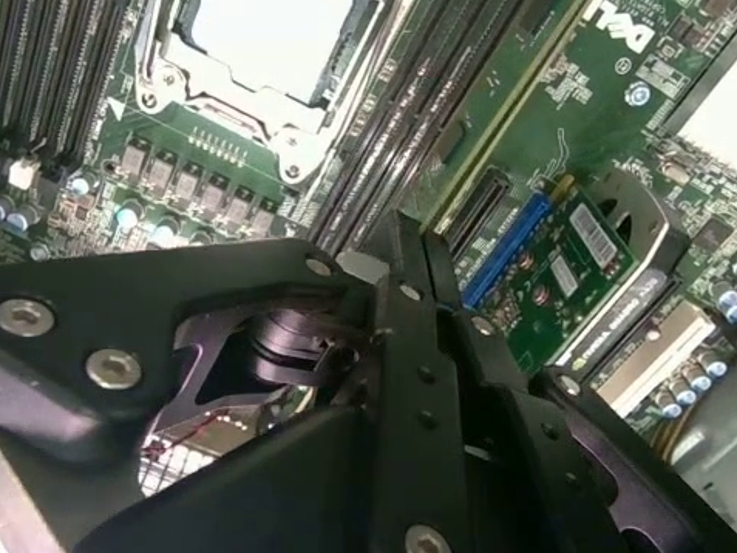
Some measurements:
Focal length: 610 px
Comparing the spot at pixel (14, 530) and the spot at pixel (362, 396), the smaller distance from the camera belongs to the spot at pixel (14, 530).
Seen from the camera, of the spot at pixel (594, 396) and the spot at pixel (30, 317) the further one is the spot at pixel (594, 396).
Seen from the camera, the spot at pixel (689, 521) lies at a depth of 9.7 cm.
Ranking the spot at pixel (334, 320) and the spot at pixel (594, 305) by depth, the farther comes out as the spot at pixel (594, 305).
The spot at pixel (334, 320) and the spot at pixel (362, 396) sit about 2.6 cm from each other.
